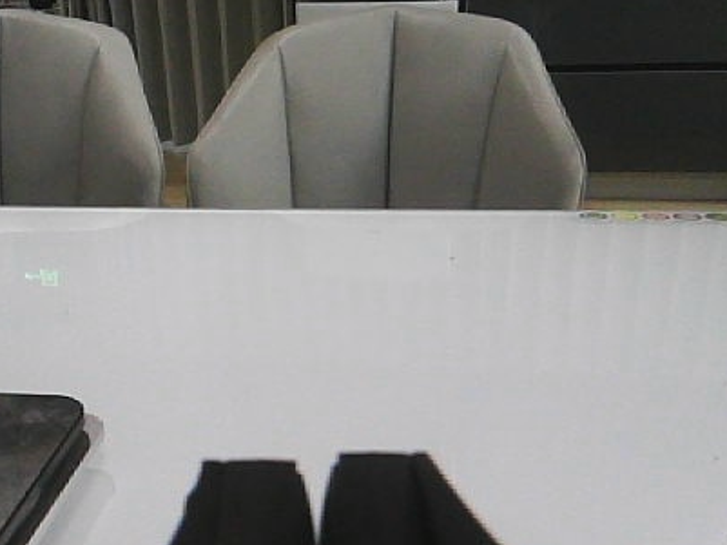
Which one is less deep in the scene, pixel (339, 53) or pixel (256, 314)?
pixel (256, 314)
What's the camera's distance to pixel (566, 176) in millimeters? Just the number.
1014
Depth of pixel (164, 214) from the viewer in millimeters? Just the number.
877
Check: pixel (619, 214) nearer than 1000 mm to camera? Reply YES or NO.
YES
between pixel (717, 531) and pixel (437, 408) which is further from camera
pixel (437, 408)
